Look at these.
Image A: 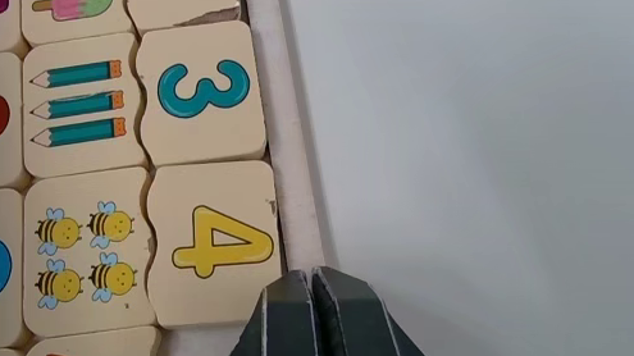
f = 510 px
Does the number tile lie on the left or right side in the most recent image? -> left
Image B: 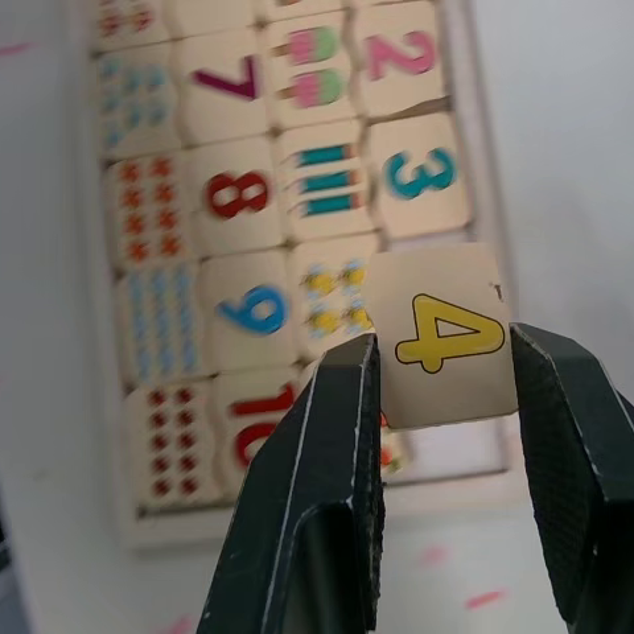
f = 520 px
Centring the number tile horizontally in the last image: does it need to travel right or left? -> left
